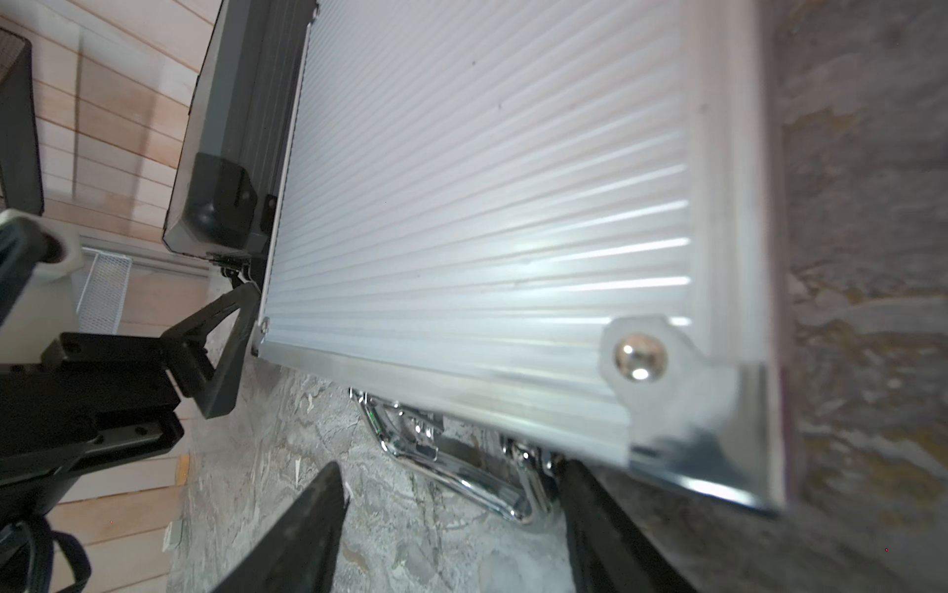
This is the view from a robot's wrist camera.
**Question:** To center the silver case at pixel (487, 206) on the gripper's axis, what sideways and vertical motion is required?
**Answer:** right by 0.7 centimeters / up by 7.0 centimeters

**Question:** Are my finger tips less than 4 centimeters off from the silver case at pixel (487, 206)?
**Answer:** no

